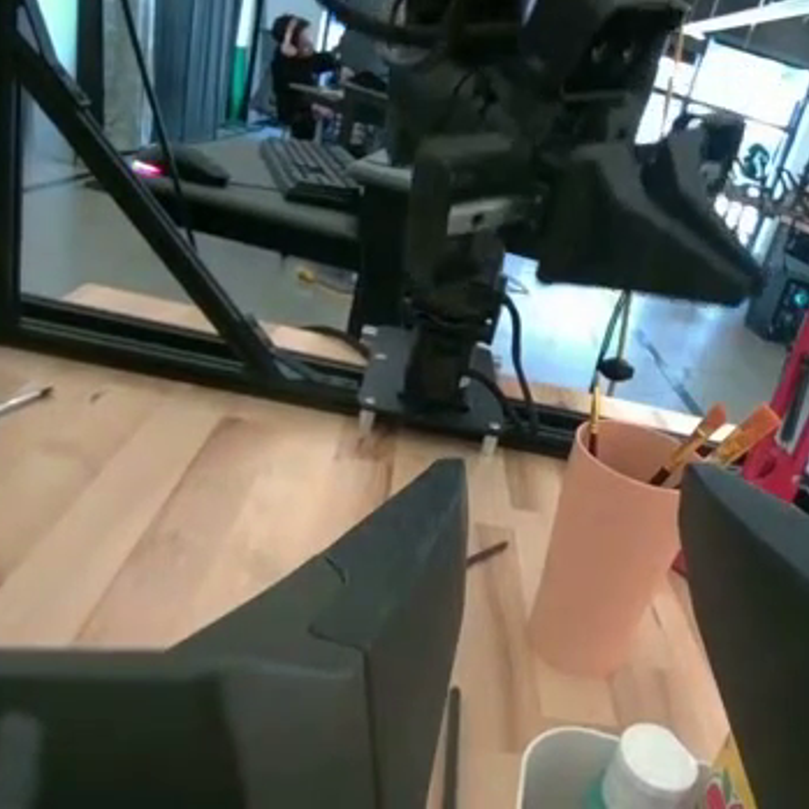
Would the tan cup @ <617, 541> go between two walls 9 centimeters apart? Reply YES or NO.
YES
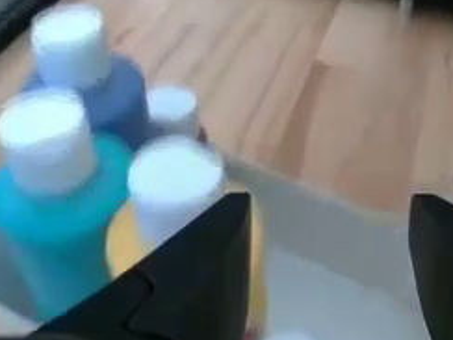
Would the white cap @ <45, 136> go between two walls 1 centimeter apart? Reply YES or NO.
NO
